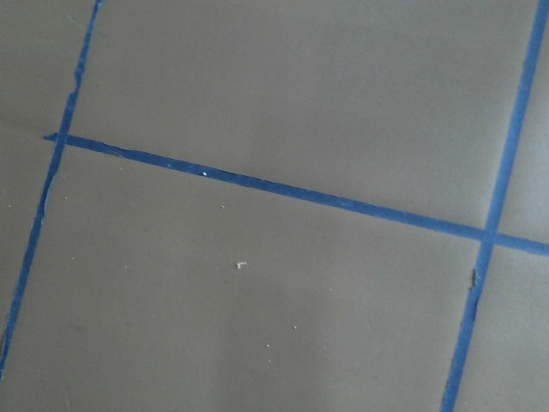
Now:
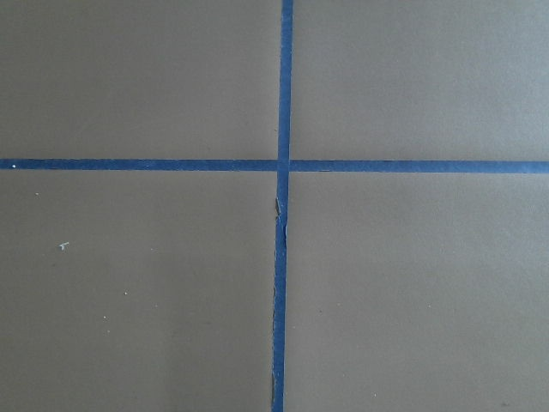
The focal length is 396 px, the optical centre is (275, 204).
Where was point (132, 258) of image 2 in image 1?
[309, 294]
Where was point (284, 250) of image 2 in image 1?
[471, 323]
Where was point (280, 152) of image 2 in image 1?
[488, 222]
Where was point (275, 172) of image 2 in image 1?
[479, 242]
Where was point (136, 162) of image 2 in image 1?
[333, 198]
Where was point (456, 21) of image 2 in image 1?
out of view
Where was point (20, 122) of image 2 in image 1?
[219, 130]
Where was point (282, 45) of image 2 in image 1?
[514, 112]
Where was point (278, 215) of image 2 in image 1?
[473, 286]
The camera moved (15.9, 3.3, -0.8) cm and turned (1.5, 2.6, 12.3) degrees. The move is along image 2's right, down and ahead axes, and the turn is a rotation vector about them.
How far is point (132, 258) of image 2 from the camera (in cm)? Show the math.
Match in image 1: (309, 294)
Lens distortion: small
Corrected for the turn = (309, 294) rotated by (-1.5, -2.6, -12.3) degrees = (311, 297)
Parallax in x = 311 − 132 = 179 px
Pixels from centre = 311 − 275 = 36 px
Depth = (focal length × move right − pixels from centre × move ahead) / parallax = (396 × 15.9 − 36 × (-0.8)) / 179 = (6296.4 − (-28.8)) / 179 = 6325.2 / 179 = 35.3 cm
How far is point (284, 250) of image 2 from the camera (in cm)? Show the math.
Match in image 1: (471, 323)
Lens distortion: small
Corrected for the turn = (471, 323) rotated by (-1.5, -2.6, -12.3) degrees = (472, 289)
Parallax in x = 472 − 284 = 188 px
Pixels from centre = 472 − 275 = 197 px
Depth = (focal length × move right − pixels from centre × move ahead) / parallax = (396 × 15.9 − 197 × (-0.8)) / 188 = (6296.4 − (-157.6)) / 188 = 6454 / 188 = 34.3 cm
